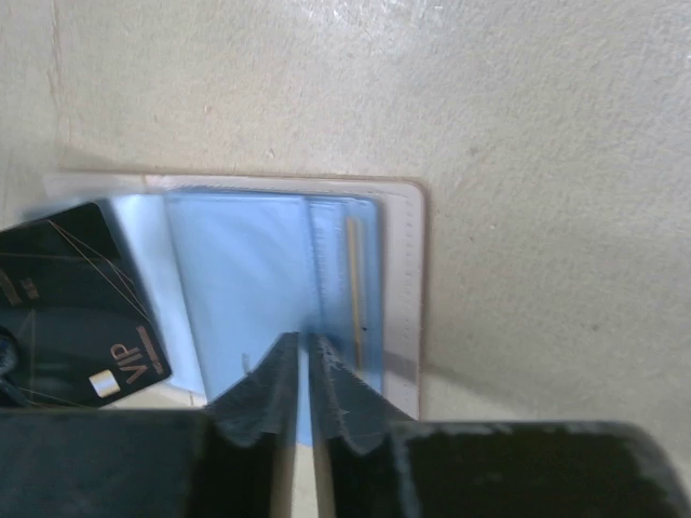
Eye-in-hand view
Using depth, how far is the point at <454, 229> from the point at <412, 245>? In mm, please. 13mm or so.
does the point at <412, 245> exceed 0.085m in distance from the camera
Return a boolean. True
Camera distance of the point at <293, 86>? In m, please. 0.137m, roughly.
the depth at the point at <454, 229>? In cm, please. That's 13.3cm.
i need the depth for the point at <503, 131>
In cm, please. Around 12.0cm.
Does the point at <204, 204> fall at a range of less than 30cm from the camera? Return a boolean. True
